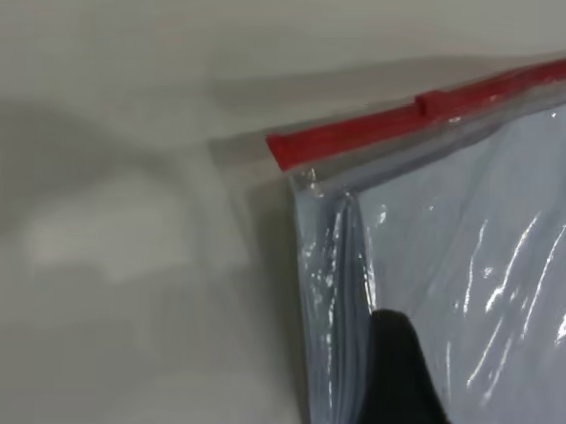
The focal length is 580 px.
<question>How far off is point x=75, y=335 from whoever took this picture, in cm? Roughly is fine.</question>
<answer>17 centimeters</answer>
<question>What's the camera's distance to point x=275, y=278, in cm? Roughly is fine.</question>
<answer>20 centimeters</answer>
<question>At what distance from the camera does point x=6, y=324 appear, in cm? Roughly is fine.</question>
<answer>16 centimeters</answer>
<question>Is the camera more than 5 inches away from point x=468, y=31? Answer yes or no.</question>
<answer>yes</answer>
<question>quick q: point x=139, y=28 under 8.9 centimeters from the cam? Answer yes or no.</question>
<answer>no</answer>
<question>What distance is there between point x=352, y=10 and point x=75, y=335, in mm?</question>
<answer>148 millimeters</answer>
